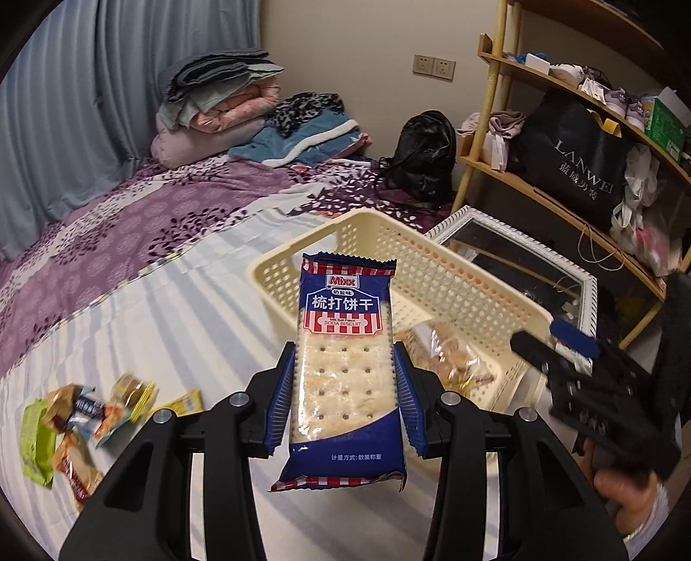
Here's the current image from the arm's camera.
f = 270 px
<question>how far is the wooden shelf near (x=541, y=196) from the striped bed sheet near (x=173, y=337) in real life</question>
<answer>Around 0.821 m, point to point.</answer>
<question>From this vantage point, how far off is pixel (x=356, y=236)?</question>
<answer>Looks like 0.358 m.</answer>
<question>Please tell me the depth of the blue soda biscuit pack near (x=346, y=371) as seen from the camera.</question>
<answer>It's 0.106 m away.</answer>
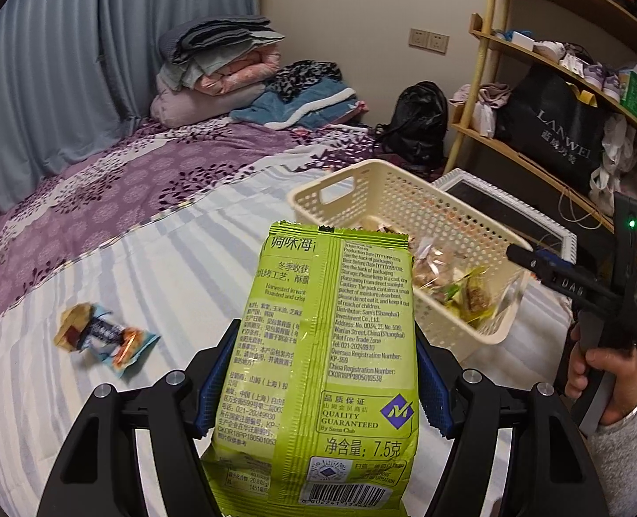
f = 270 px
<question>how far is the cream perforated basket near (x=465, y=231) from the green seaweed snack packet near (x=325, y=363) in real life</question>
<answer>Around 0.343 m, point to point.</answer>
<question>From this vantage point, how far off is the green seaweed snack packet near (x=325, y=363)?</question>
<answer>Looks like 0.082 m.</answer>
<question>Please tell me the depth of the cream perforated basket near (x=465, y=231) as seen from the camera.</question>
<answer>It's 0.345 m away.</answer>
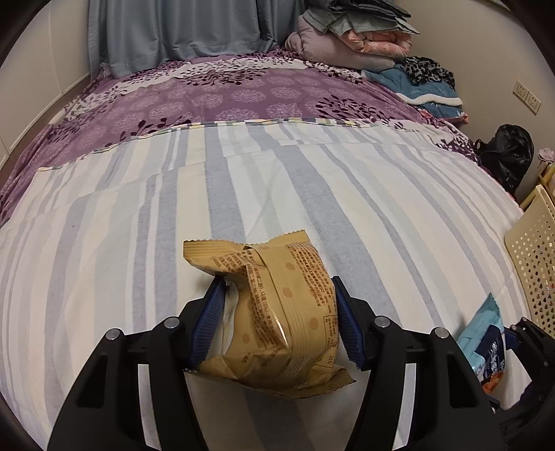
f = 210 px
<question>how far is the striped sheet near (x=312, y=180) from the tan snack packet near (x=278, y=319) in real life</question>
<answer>Around 0.164 m, point to point.</answer>
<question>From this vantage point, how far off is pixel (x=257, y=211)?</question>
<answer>Looks like 0.183 m.</answer>
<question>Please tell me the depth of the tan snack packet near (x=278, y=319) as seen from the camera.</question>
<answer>It's 0.076 m away.</answer>
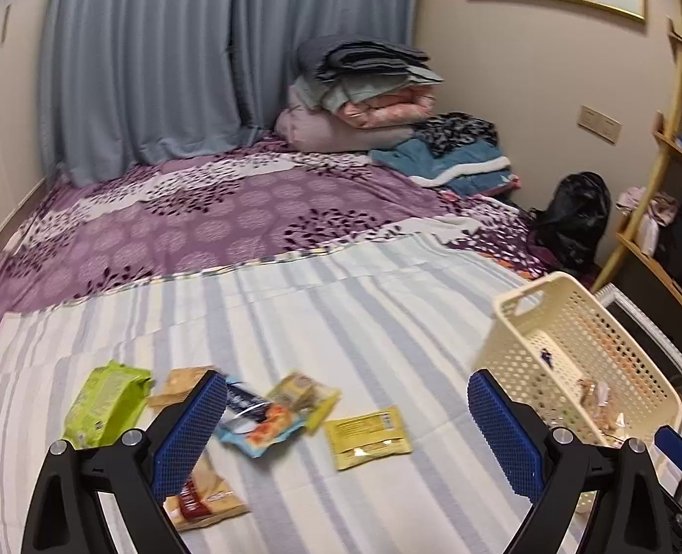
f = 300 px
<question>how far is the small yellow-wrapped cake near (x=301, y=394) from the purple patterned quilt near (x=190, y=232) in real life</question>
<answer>Around 0.584 m, point to point.</answer>
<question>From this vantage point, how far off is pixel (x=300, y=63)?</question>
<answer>Looks like 1.138 m.</answer>
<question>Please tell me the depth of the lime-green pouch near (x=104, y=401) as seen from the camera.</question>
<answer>It's 0.231 m away.</answer>
